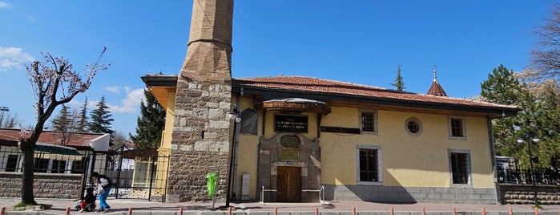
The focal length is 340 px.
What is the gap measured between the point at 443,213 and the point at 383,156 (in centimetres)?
400

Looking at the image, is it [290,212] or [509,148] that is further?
[509,148]

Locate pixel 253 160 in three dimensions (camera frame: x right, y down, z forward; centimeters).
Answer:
(-103, 204, 1338)

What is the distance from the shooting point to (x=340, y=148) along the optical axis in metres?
14.2

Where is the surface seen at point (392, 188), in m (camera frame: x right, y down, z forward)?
(4.65, 3.37, 14.30)

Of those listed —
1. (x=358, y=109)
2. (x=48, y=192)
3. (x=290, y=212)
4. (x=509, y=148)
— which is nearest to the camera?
(x=290, y=212)

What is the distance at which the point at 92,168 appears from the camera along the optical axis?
12039 mm

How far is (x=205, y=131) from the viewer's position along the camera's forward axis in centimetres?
1250

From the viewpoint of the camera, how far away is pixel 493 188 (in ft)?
49.9

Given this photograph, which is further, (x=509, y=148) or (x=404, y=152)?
(x=509, y=148)

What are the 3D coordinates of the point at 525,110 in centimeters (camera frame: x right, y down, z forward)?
(1617, 18, 2275)

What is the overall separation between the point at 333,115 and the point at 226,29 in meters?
5.66

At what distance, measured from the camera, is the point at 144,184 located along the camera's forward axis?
47.6 feet

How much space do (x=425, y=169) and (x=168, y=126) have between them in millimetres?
10826

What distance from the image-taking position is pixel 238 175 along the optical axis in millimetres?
13078

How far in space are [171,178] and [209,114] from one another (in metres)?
2.61

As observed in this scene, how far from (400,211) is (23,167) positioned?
1107cm

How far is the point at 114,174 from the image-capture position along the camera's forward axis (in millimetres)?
25453

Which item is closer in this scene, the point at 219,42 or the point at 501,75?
the point at 219,42

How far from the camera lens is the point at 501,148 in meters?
24.2

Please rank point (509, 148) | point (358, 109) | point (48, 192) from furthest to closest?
point (509, 148) → point (358, 109) → point (48, 192)

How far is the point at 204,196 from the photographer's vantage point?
39.5 ft

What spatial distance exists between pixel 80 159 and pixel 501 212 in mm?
21314
